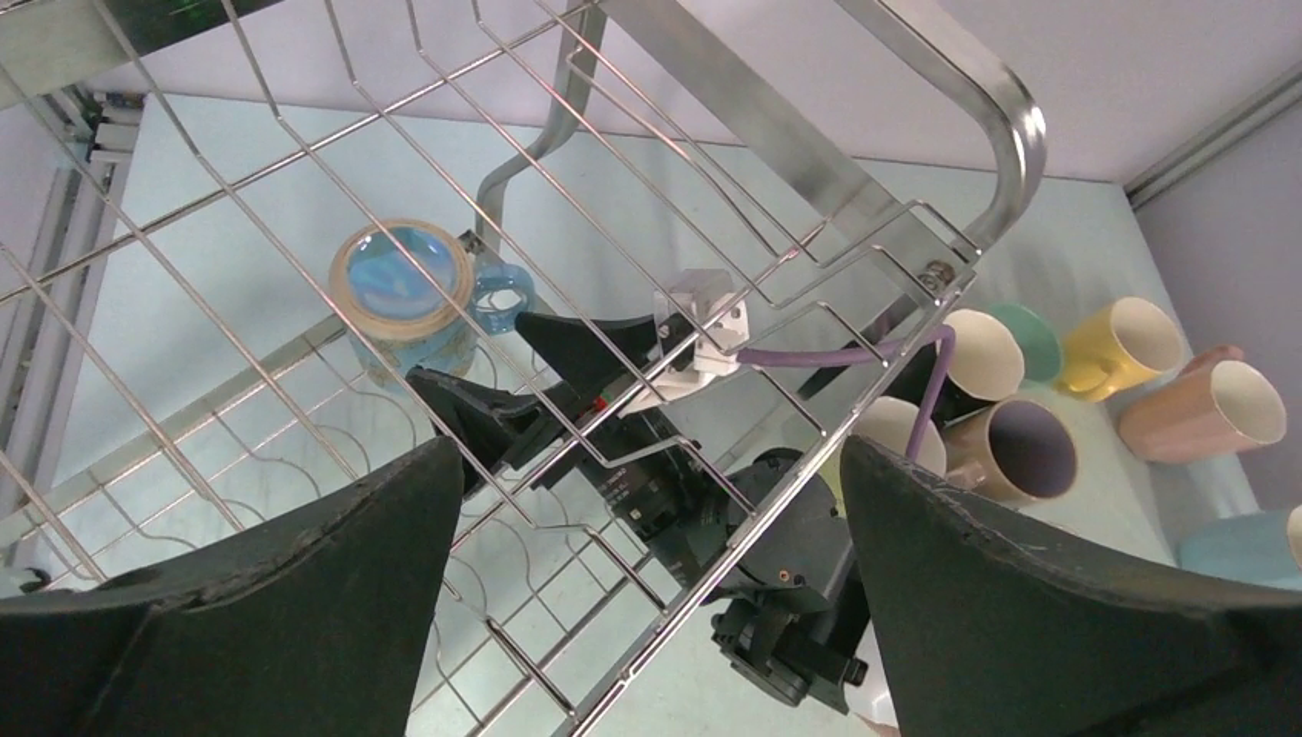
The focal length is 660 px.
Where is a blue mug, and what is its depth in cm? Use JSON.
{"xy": [413, 326], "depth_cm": 39.2}
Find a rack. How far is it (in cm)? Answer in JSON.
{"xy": [260, 436], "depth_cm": 45.6}
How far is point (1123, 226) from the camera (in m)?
0.829
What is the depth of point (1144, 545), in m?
0.650
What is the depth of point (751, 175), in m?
0.712
